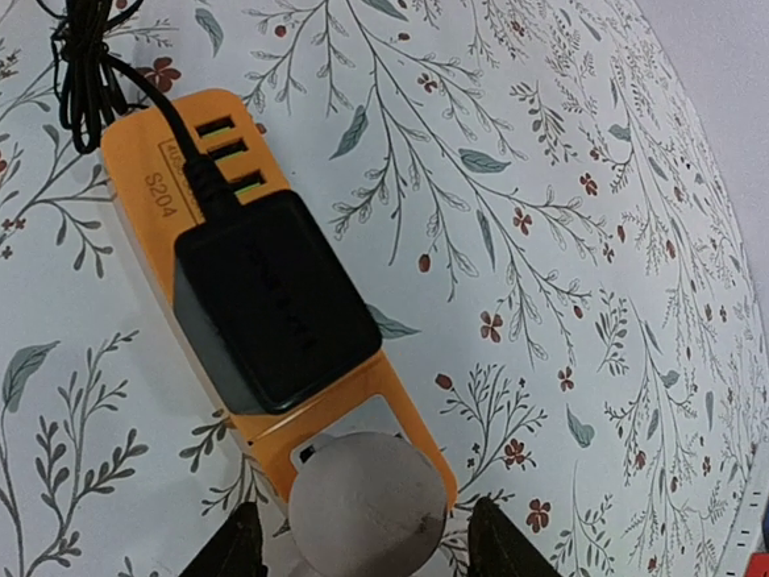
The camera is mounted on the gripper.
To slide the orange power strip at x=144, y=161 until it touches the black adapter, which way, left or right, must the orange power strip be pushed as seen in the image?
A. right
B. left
A
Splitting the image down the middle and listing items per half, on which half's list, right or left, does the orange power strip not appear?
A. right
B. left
A
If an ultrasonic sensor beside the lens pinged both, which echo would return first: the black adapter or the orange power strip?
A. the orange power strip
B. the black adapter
B
